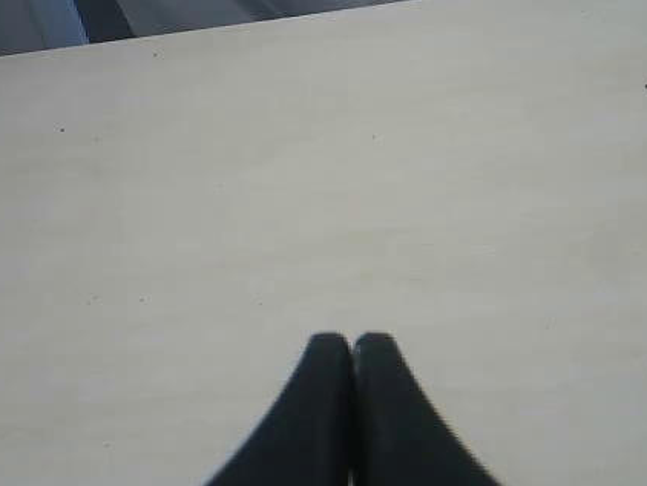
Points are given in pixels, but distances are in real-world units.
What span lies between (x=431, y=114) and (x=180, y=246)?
189 millimetres

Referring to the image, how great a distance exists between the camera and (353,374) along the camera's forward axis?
0.332 ft

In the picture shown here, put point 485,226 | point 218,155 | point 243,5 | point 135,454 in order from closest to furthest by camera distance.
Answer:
1. point 135,454
2. point 485,226
3. point 218,155
4. point 243,5

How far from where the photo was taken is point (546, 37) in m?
0.56

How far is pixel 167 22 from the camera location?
0.95 metres

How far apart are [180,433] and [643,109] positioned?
333 mm

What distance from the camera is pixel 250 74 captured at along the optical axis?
0.59 m

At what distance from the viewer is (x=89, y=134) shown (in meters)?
0.56

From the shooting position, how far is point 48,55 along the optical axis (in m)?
0.69

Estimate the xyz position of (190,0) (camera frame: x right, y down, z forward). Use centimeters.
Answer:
(-16.6, -30.3, 93.2)

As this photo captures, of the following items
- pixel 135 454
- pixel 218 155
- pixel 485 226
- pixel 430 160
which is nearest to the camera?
pixel 135 454

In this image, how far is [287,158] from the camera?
48.7 centimetres

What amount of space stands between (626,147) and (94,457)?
32.6 centimetres

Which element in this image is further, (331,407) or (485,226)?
(485,226)

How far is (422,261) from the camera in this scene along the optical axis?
0.39 metres

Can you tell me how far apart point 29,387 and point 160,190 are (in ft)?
0.51

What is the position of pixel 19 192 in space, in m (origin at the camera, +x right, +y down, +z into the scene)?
(-0.201, -0.034, 0.507)

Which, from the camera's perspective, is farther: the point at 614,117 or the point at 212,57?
the point at 212,57

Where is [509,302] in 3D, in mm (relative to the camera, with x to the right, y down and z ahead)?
(88, 28, 356)

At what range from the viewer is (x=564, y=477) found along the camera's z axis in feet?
0.94

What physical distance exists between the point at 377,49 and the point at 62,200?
26.5cm

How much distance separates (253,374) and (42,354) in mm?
112

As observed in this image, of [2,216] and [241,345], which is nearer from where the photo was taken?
[241,345]
